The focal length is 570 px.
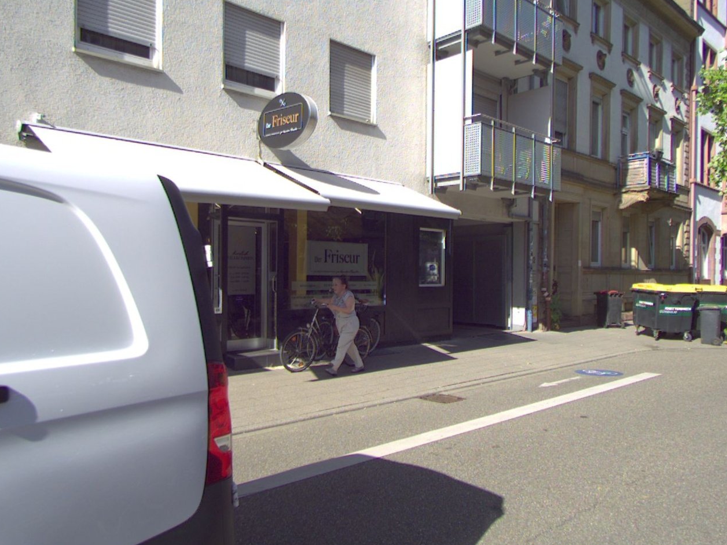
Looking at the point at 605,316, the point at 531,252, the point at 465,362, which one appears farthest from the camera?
the point at 605,316

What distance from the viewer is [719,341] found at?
14.6 metres

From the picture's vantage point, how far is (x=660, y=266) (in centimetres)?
2192

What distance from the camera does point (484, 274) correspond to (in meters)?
16.2

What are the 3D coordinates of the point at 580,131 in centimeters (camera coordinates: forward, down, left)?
(1739, -395, -629)

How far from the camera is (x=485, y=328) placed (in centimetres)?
1503

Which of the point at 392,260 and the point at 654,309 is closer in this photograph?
the point at 392,260

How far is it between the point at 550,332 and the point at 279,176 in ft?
30.3

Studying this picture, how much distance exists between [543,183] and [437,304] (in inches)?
138

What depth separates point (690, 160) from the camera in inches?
948

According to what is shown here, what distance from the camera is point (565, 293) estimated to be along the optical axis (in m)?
17.6

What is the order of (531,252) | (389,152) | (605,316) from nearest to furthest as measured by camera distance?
1. (389,152)
2. (531,252)
3. (605,316)

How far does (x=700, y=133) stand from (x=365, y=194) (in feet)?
69.1

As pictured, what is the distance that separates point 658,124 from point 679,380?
52.2ft

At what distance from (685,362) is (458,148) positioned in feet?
18.4

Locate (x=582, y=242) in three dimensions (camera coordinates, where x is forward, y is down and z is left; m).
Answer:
(17.31, -0.85, -6.30)

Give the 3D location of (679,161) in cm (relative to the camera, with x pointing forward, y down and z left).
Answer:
(2380, -415, -1230)

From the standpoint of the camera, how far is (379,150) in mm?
11234

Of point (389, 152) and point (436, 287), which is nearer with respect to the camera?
point (389, 152)

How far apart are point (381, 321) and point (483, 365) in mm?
1871

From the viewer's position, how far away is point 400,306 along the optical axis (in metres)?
11.7

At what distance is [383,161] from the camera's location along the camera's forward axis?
11.3 metres

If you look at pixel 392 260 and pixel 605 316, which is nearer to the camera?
pixel 392 260
